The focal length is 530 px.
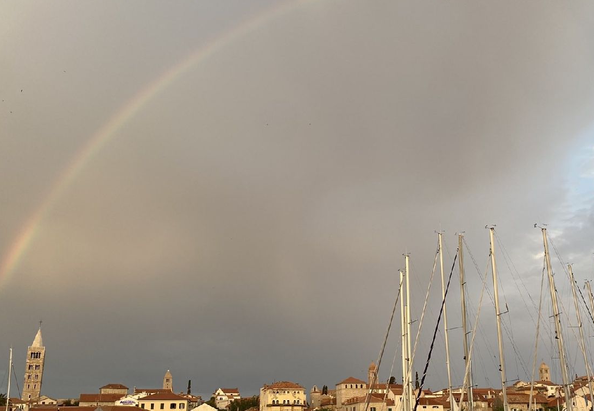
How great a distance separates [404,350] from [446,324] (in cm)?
844

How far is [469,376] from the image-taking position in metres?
40.6

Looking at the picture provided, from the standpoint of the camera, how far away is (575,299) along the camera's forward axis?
61.8 meters

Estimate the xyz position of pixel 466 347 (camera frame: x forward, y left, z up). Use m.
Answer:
(43.72, -13.97, -11.71)

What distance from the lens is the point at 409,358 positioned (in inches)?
2162

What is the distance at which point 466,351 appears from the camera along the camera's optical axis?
43776 millimetres

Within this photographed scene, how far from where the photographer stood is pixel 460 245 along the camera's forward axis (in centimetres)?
4755

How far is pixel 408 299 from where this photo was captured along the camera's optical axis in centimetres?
5728

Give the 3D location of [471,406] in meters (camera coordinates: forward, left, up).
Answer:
(40.42, -13.31, -15.40)

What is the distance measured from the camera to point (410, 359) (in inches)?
2075

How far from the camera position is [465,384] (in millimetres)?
40508

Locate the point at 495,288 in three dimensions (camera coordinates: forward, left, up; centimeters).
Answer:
(4185, -1566, -659)

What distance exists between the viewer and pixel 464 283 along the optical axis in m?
45.8
